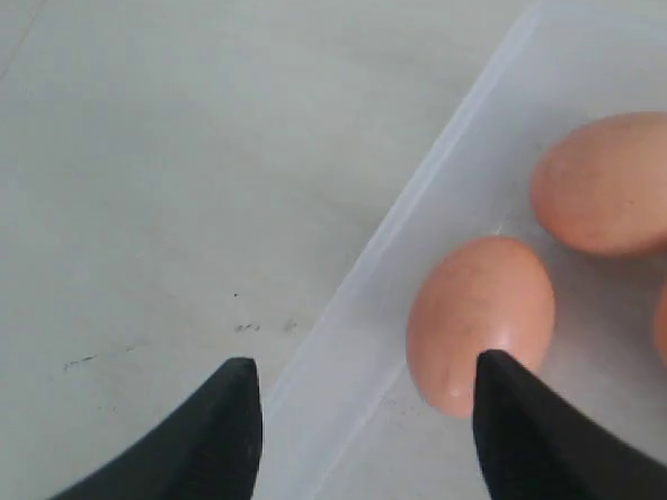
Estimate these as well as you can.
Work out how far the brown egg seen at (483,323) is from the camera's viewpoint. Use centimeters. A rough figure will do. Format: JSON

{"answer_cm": 16}

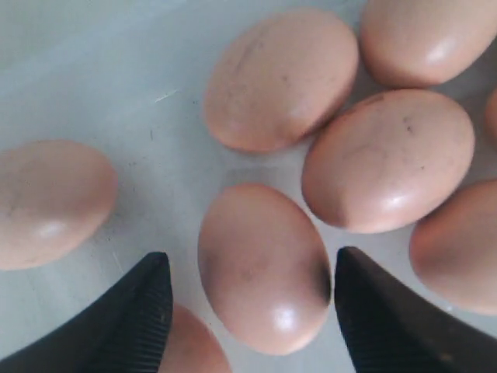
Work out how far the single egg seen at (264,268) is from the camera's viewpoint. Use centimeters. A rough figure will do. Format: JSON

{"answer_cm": 11}

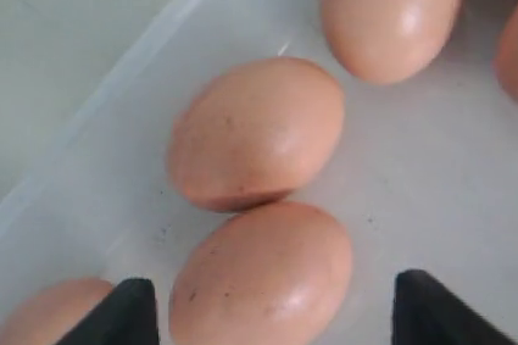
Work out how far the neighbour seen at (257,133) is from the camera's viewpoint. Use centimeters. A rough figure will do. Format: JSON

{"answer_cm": 16}

